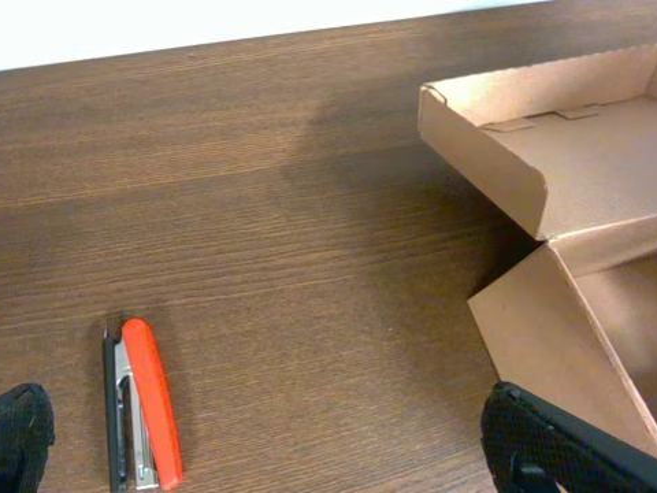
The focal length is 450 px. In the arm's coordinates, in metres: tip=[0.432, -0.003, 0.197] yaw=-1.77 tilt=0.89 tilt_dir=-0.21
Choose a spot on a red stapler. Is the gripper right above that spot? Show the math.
Red stapler: pixel (145, 408)
Going straight down, the gripper lands at: (265, 435)
Error right in the image ~ -0.073 m
Error up in the image ~ 0.014 m
Image right, in the arm's axes = (cos(yaw), sin(yaw)) = (cos(-1.77), sin(-1.77)) = (-0.198, -0.980)
Image up, in the arm's axes = (-sin(yaw), cos(yaw)) = (0.980, -0.198)
Move = error right * image right + error up * image up = -0.073 * (-0.198, -0.980) + 0.014 * (0.980, -0.198) = (0.028, 0.069) m
New position = tip + move = (0.432, -0.003) + (0.028, 0.069) = (0.460, 0.066) m
Distance to move = sqrt(0.028**2 + 0.069**2) = 0.074 m
Lined up (within 0.02 m)? 0.074 >= 0.02, so no
